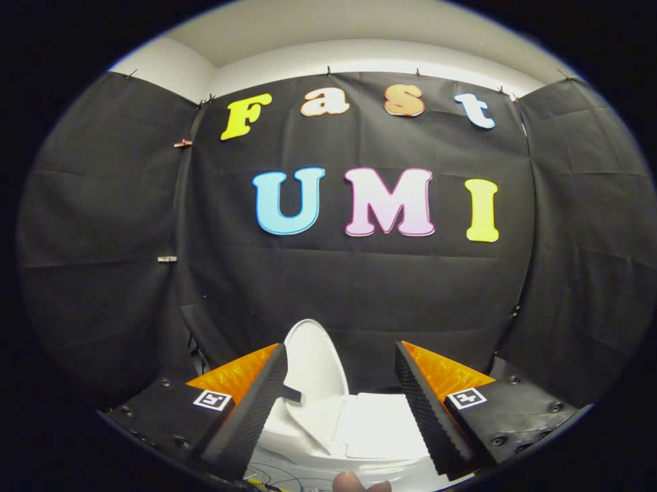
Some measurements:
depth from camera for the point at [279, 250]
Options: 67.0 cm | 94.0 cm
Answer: 94.0 cm
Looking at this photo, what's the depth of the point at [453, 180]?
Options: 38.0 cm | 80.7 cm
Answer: 80.7 cm
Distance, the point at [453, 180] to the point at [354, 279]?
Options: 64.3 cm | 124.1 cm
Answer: 64.3 cm
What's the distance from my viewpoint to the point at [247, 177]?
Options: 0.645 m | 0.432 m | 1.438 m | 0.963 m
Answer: 0.963 m
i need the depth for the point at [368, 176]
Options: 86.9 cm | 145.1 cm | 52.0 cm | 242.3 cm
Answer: 86.9 cm
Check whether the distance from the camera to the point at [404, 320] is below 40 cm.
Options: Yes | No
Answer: No
